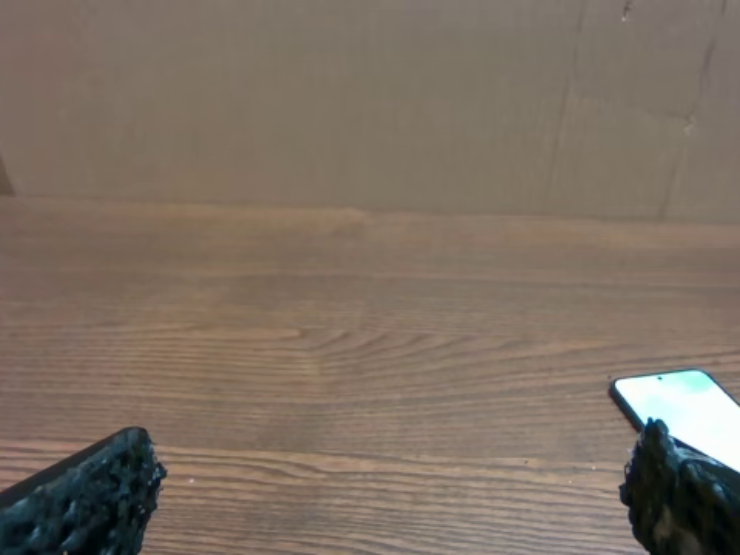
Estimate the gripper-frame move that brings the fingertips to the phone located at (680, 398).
right 0.187 m / down 0.146 m / forward 0.193 m

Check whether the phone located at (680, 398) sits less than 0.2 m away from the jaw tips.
no

